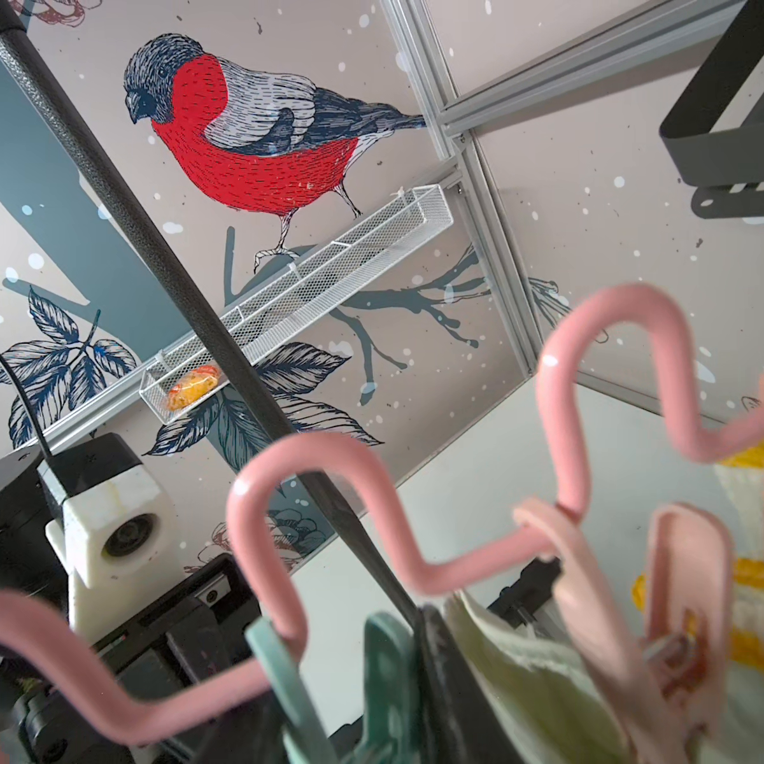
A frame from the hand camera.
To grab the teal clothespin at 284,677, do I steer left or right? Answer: Left.
